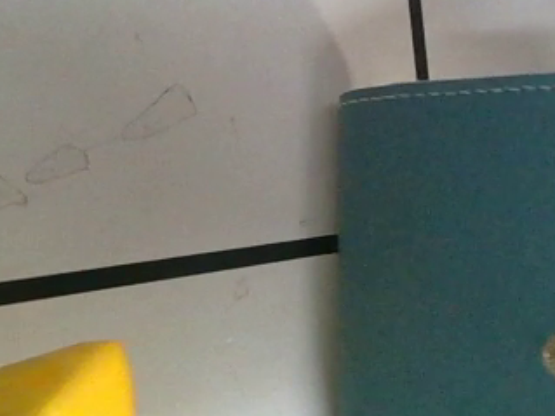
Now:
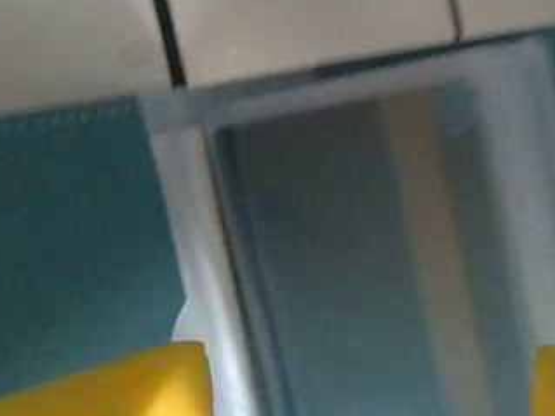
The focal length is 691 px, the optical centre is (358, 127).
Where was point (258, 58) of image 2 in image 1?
hidden
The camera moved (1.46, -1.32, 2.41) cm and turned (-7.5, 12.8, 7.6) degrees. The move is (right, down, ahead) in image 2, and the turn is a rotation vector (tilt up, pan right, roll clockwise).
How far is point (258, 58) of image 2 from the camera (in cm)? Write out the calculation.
In image 1: hidden, so can't triangulate
Estimated depth ≈ 15.8 cm
